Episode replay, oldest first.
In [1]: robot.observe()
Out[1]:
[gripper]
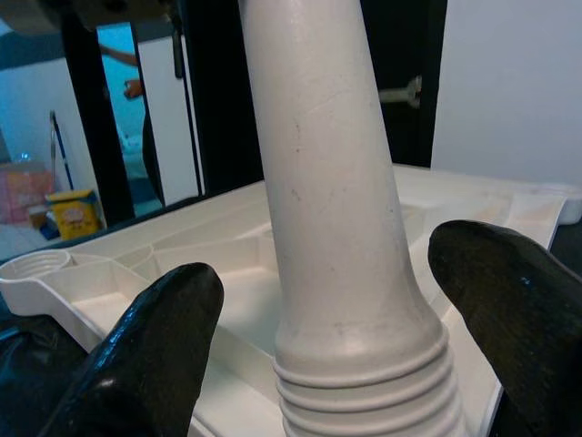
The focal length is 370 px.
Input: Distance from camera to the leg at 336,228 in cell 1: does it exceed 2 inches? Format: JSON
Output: {"estimate": true}
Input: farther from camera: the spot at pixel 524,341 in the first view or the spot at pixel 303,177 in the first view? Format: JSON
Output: {"estimate": "spot at pixel 303,177 in the first view"}
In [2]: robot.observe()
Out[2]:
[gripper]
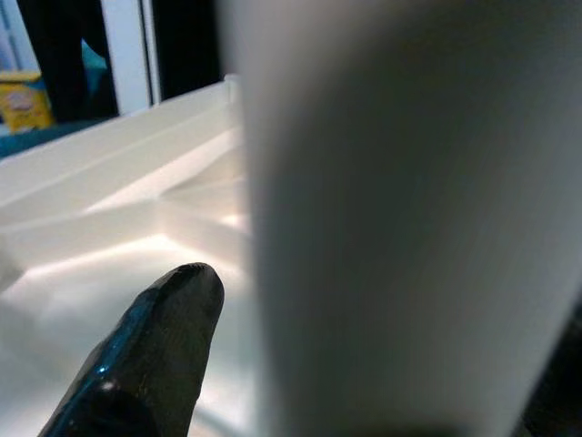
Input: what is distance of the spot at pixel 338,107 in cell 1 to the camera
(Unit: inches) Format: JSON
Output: {"estimate_in": 3.9}
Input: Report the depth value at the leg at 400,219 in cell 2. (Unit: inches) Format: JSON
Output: {"estimate_in": 1.6}
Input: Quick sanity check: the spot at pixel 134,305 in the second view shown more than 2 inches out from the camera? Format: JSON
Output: {"estimate": true}
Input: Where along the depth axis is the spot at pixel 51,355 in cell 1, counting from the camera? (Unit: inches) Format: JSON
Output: {"estimate_in": 9.2}
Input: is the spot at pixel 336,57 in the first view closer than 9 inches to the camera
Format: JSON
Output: {"estimate": true}
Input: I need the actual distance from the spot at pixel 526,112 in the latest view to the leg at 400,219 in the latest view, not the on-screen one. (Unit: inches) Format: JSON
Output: {"estimate_in": 1.0}
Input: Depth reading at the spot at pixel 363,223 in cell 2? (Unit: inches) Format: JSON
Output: {"estimate_in": 1.6}
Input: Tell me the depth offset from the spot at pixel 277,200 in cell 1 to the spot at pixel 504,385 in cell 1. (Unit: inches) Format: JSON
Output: {"estimate_in": -1.0}
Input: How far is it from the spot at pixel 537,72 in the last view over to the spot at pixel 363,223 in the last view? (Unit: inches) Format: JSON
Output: {"estimate_in": 1.2}
